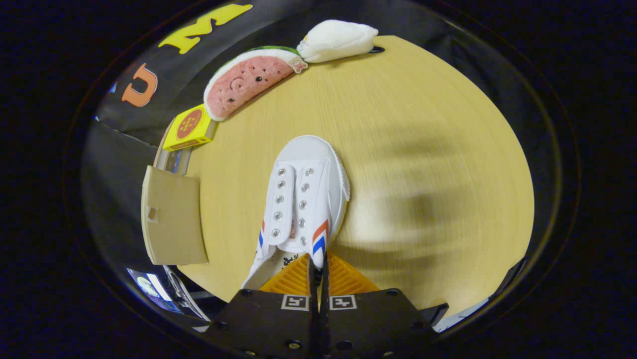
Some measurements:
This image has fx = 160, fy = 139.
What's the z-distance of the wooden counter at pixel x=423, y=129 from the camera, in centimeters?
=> Roughly 15.6 centimeters.
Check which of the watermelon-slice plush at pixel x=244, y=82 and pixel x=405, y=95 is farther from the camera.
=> The watermelon-slice plush at pixel x=244, y=82.
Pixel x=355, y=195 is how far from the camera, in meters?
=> Roughly 0.173 meters.
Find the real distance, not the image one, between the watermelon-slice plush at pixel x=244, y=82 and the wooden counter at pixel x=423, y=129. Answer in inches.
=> Roughly 14.3 inches.
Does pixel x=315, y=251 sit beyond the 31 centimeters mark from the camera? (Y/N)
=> N.
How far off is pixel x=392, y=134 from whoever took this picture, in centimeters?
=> Roughly 17.2 centimeters.
